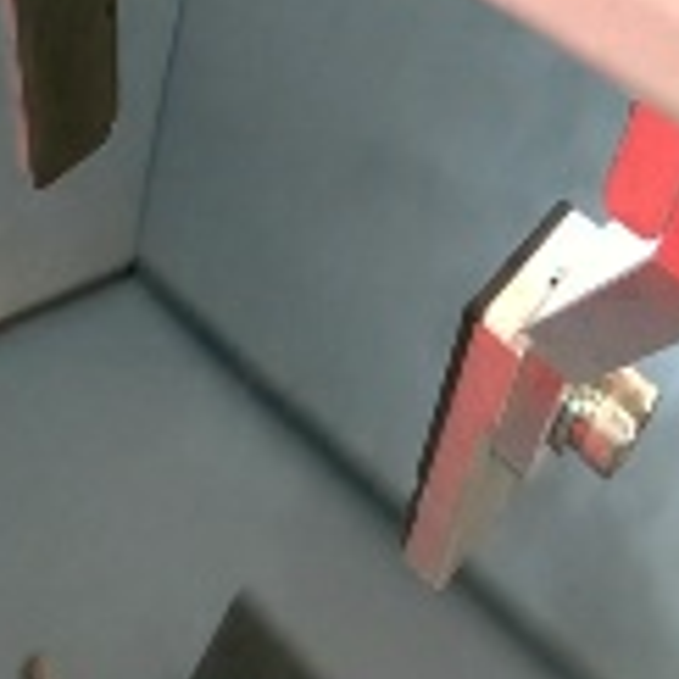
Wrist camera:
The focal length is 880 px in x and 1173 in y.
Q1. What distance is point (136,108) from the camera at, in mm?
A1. The camera is 535 mm from point (136,108).

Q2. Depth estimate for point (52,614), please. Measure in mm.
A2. Estimated at 343 mm.

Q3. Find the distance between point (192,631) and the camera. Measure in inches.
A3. About 14.1 in.

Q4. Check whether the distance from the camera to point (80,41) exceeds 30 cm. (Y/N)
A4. N

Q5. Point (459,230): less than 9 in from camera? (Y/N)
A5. N

